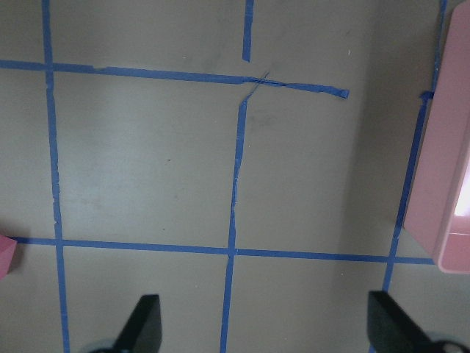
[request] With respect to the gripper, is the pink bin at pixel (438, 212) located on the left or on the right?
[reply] right
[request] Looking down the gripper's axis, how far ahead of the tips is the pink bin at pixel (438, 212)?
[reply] 249 mm
